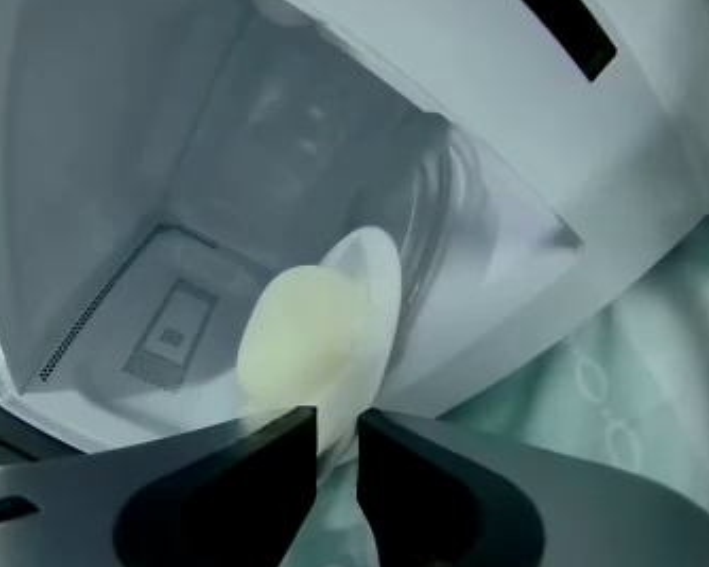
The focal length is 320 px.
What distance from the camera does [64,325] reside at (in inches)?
7.89

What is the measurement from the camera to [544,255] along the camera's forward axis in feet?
0.292

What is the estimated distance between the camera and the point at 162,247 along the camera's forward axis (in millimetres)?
328

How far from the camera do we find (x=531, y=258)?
0.305ft

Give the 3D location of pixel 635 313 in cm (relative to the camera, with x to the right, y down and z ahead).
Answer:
(9.9, 1.3, 9.3)

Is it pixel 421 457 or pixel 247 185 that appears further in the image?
pixel 247 185

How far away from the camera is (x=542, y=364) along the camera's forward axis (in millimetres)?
119

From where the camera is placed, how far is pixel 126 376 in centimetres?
24.0

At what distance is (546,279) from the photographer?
88mm

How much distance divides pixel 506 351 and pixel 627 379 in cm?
4.4

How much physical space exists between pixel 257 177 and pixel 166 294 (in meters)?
0.161

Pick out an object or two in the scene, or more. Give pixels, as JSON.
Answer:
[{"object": "plate", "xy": [372, 281]}, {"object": "food", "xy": [304, 338]}]

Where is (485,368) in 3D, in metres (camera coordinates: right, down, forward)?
(0.049, 0.033, 0.116)

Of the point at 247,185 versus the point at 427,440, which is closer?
the point at 427,440

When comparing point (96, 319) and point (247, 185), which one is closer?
point (96, 319)

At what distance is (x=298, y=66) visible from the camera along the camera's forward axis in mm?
240

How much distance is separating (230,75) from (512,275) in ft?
0.935

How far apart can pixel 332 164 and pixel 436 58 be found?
264mm
